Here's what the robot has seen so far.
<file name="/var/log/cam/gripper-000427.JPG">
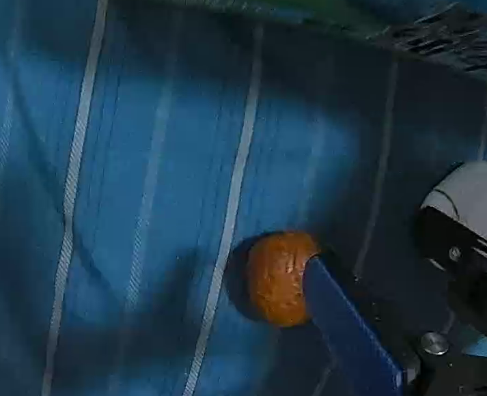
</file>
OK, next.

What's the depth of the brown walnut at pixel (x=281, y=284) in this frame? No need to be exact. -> 6 inches
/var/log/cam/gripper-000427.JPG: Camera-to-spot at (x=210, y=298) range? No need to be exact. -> 7 inches
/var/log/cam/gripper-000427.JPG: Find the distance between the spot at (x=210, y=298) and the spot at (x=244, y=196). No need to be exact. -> 2 inches
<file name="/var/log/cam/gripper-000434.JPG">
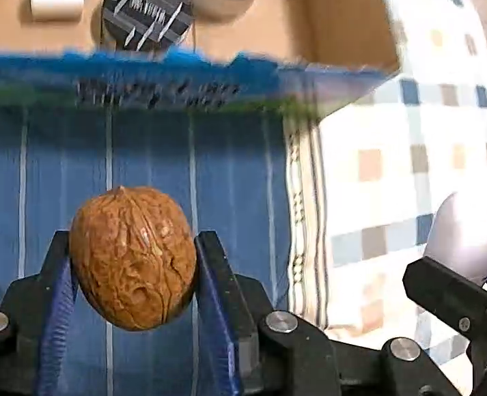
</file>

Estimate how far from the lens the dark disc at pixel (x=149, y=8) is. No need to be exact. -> 12 inches
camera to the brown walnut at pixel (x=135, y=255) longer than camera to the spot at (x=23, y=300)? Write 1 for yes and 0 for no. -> 1
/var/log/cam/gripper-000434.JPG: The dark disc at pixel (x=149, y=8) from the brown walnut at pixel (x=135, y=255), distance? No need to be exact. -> 10 inches
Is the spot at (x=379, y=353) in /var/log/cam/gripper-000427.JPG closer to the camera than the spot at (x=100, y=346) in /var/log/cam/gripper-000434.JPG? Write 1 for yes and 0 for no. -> 1
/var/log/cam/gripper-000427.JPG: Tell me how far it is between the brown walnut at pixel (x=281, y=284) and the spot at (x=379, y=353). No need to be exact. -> 3 inches
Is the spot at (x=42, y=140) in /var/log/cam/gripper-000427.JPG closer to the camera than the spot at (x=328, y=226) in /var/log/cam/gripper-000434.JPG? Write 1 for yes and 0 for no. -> 1
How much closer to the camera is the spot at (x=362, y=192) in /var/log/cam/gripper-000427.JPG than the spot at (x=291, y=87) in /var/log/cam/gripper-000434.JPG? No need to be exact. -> 4 inches
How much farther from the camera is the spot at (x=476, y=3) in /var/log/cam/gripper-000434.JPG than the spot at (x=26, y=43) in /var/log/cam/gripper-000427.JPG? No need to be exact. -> 62 inches
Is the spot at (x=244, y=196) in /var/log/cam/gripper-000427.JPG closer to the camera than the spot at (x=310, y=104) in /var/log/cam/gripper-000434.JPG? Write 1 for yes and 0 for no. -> 1
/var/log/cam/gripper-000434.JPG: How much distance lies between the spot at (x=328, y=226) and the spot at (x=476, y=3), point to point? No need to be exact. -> 78 inches
